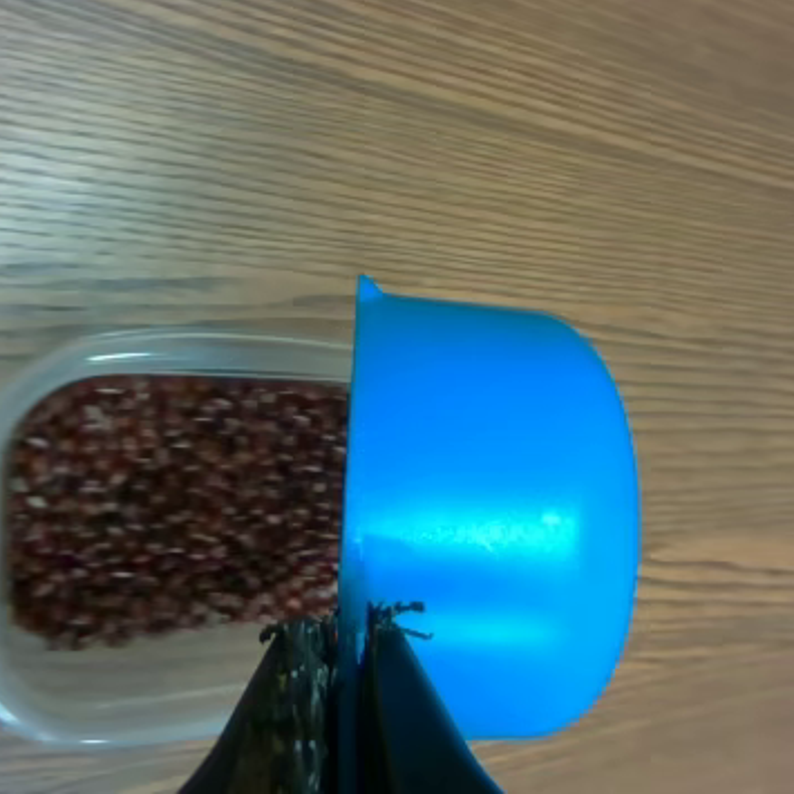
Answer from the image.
What's the distance between the gripper's fingertips and the blue scoop?
A) 3 cm B) 9 cm C) 17 cm D) 5 cm
A) 3 cm
